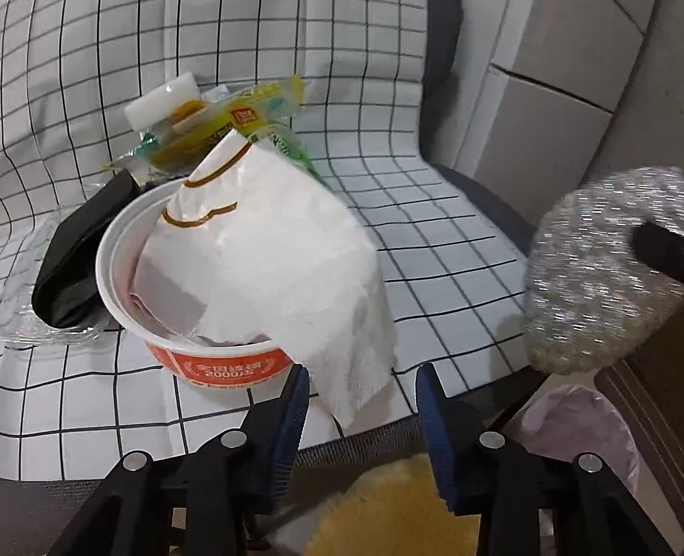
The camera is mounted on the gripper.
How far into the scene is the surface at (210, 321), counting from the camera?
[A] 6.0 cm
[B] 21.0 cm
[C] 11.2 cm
[B] 21.0 cm
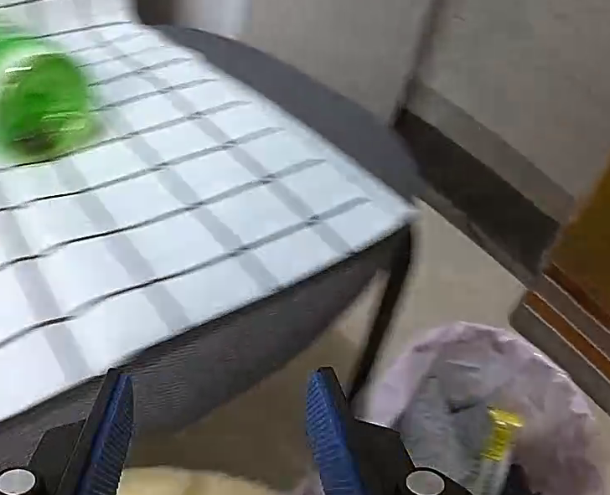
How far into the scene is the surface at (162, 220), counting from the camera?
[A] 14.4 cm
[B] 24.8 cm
[B] 24.8 cm
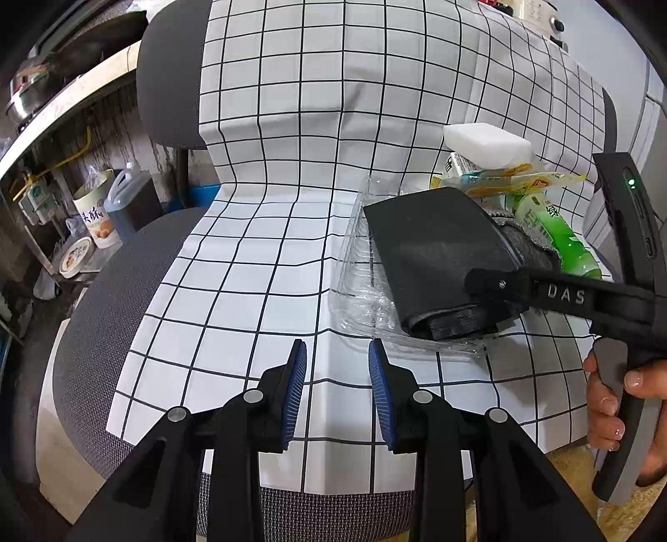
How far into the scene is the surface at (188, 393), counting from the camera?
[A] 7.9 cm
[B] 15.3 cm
[B] 15.3 cm
